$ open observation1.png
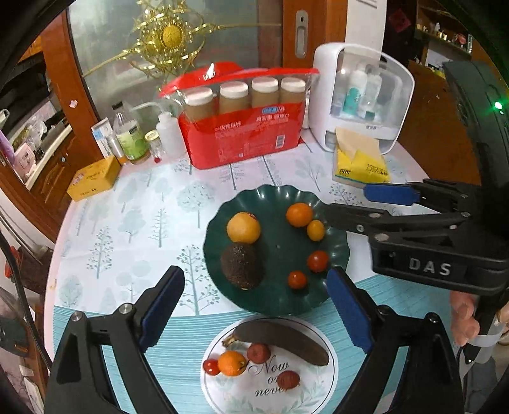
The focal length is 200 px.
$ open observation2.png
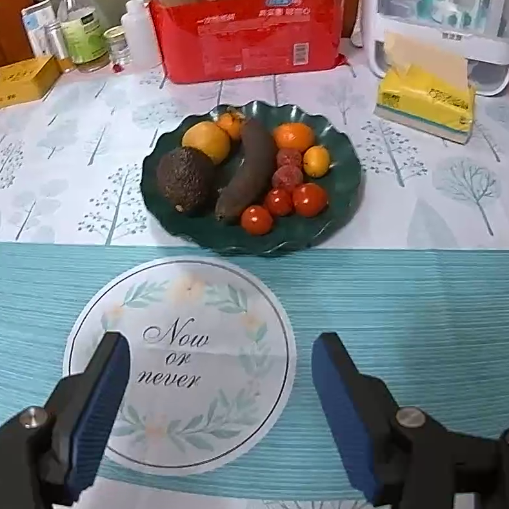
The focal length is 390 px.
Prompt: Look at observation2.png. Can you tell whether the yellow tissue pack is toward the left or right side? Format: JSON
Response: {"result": "left"}

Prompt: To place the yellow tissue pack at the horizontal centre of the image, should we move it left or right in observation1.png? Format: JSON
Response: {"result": "left"}

